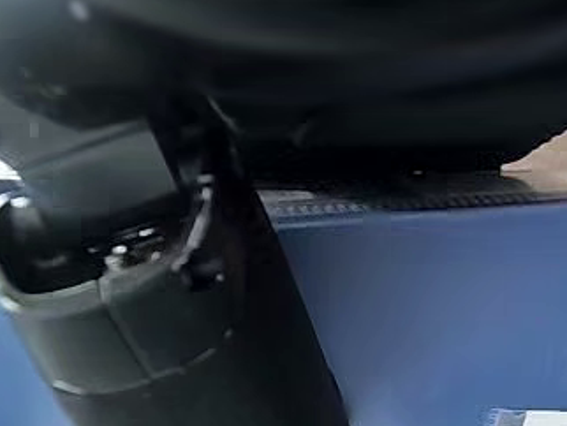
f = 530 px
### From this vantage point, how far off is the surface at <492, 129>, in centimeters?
Around 7.6 centimeters

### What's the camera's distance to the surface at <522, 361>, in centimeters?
Around 9.7 centimeters

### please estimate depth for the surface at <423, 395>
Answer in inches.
Around 4.0 inches

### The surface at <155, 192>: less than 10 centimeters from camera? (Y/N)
Y

